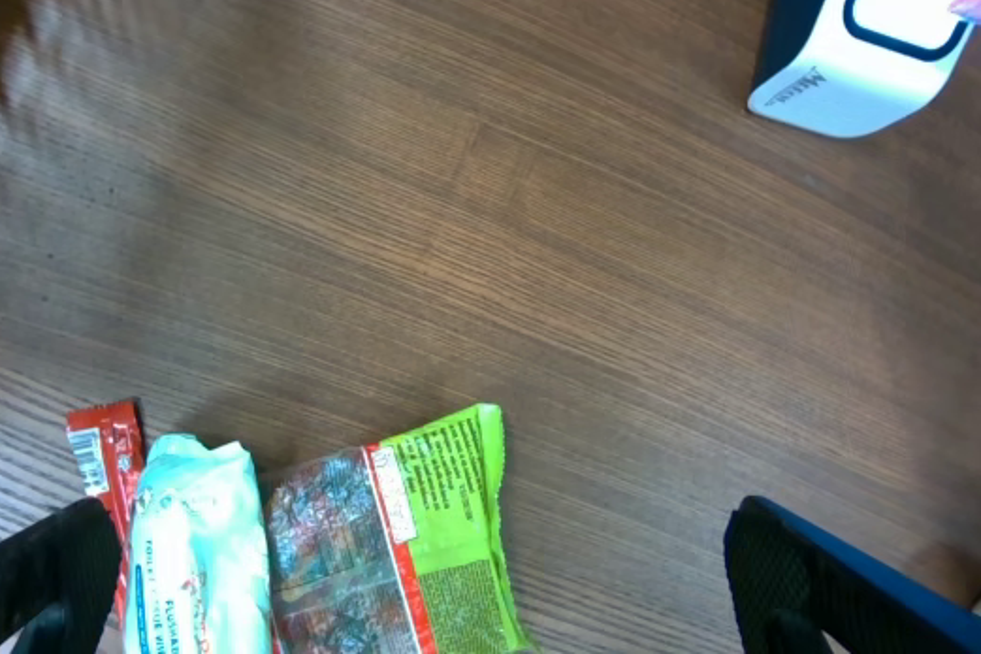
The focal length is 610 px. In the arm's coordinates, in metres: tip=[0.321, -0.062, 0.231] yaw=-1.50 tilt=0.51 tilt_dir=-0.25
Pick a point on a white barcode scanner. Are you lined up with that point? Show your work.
White barcode scanner: at (865, 40)
Going straight down, the gripper lands at: (344, 389)
Gap right in the image ≈ 0.268 m
Gap up in the image ≈ 0.190 m
Image right, in the arm's axes = (cos(yaw), sin(yaw)) = (cos(-1.50), sin(-1.50)) = (0.071, -0.997)
Image up, in the arm's axes = (-sin(yaw), cos(yaw)) = (0.997, 0.071)
Move = gap right * image right + gap up * image up = 0.268 * (0.071, -0.997) + 0.190 * (0.997, 0.071) = (0.208, -0.254) m
Goal = tip + move = (0.321, -0.062) + (0.208, -0.254) = (0.529, -0.316) m
Length of the move = sqrt(0.208^2 + (-0.254)^2) = 0.328 m
Lined up (within 0.02 m)? 0.328 >= 0.02, so no
